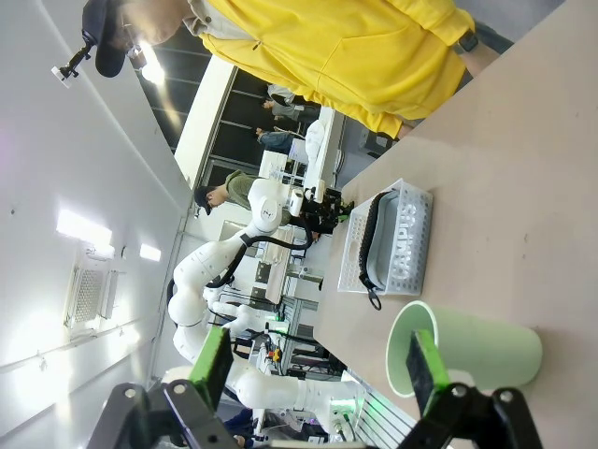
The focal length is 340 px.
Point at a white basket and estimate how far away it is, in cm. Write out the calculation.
Pixel: (411, 234)
Endpoints: (377, 295), (392, 184)
Apparent span = √((392 - 377)² + (295 - 184)²) = 112 px
True span ≈ 20.9 cm
Distance from the camera = focal length · true span / apparent span = 340 · 20.9 / 112 = 63.4 cm
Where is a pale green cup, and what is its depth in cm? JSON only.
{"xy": [472, 354], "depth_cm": 25.1}
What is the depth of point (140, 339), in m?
4.376
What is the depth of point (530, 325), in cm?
30.7
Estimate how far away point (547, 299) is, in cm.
29.2
